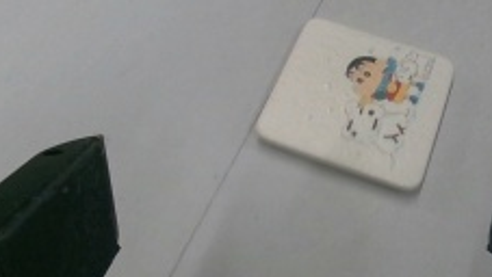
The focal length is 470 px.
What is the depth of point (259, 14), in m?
0.18
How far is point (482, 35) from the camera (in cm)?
18.2
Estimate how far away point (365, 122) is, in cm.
16.4
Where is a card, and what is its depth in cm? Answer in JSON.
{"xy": [354, 109], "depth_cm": 16.6}
